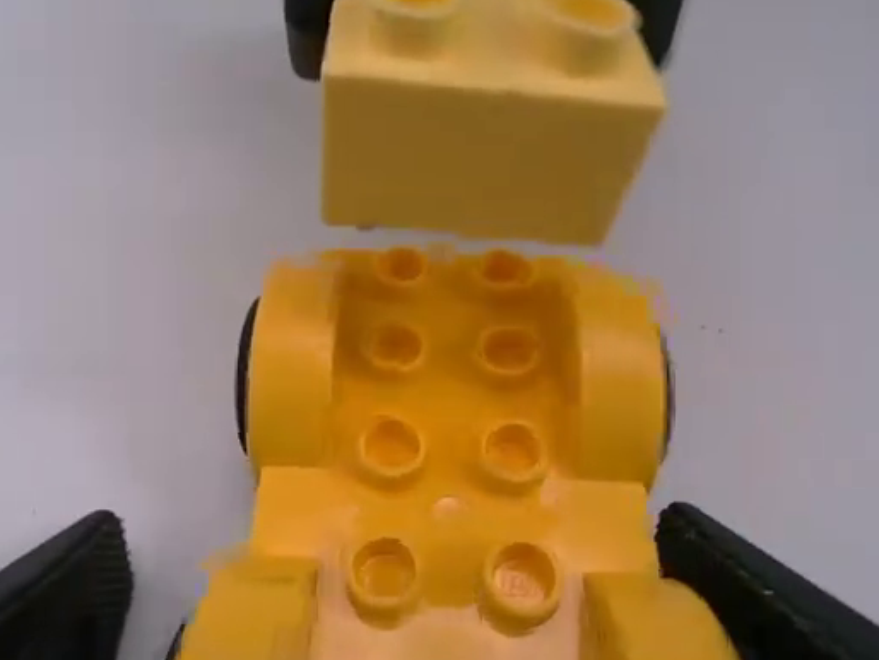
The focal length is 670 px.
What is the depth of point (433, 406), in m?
0.093
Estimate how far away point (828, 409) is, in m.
0.117
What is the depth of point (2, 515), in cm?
10.5
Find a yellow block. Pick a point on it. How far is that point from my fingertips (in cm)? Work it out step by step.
Where the fingertips would meet: pixel (390, 544), depth: about 9.5 cm
Yellow block: pixel (496, 100), depth: about 6.0 cm
Forward = object depth - fingertip depth = 6.0 - 9.5 = -3.5 cm
Right of the fingertips: about 0.9 cm
Down from the fingertips: about -5.3 cm
Straight-line distance = sqrt(forward^2 + right^2 + down^2) = sqrt((-3.5)^2 + 0.9^2 + (-5.3)^2) = 6.4 cm
